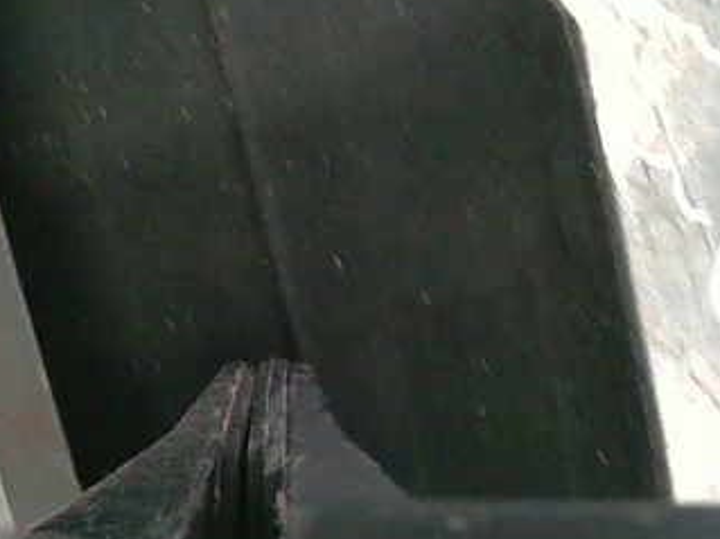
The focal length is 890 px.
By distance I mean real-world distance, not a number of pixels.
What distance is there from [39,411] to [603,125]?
11.5cm

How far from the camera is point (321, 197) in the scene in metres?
0.159

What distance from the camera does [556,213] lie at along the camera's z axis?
16.2 centimetres

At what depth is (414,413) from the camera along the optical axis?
0.166m

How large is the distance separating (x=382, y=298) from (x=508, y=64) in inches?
1.85

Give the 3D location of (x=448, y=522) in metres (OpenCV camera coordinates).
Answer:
(0.003, 0.010, 0.035)

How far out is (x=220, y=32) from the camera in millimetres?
155

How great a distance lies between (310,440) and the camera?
0.103 m

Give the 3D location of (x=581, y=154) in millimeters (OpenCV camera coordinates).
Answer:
(39, -20, 160)

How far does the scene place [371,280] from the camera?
16.1 centimetres

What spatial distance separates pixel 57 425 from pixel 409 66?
9.2cm

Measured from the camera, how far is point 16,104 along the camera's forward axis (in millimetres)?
157

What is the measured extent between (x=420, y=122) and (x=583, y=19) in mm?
33

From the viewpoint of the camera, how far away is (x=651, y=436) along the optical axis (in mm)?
167

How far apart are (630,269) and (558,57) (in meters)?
0.039

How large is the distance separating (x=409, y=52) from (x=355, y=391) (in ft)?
0.202

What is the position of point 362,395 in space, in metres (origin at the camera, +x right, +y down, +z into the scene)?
(0.000, 0.023, 0.164)

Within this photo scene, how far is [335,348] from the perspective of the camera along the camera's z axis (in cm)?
16.3
